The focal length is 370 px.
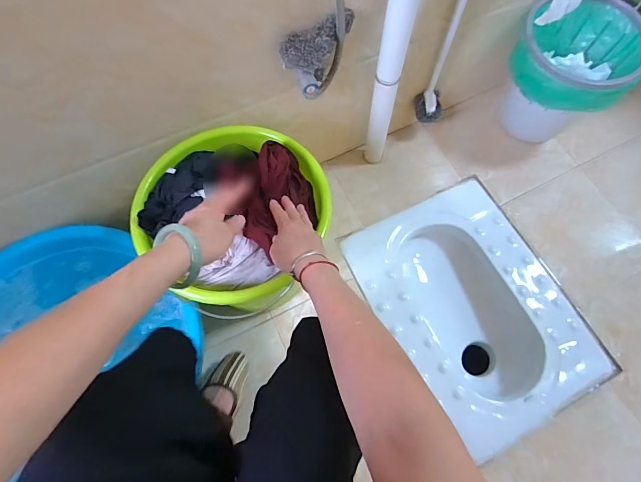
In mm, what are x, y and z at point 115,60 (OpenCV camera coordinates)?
(-287, -253, 530)

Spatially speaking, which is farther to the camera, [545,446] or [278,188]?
[545,446]

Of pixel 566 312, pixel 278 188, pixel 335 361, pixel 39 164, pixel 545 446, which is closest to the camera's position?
pixel 335 361

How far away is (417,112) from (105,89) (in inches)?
26.94

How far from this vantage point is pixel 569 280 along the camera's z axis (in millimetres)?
866

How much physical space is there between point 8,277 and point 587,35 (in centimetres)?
135.7

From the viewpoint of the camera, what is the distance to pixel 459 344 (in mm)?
943

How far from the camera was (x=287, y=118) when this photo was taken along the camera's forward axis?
772mm

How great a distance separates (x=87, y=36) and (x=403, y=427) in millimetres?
585

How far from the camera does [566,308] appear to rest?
84.1 centimetres

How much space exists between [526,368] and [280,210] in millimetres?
678

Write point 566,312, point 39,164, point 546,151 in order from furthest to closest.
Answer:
point 546,151, point 566,312, point 39,164

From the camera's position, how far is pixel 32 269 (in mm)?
766

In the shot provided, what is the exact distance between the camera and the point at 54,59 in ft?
1.633

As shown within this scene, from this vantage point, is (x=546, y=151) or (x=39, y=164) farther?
(x=546, y=151)

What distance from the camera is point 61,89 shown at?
545 mm

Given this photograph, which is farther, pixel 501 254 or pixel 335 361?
pixel 501 254

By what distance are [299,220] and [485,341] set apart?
2.182 feet

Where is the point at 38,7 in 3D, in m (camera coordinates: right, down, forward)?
(-0.331, -0.274, 0.445)

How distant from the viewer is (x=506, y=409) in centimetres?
77.0

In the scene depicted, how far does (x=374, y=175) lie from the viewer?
96.8 centimetres

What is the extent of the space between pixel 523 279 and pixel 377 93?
1.776 ft

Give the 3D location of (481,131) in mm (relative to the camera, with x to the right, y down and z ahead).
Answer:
(463, -315, 1053)
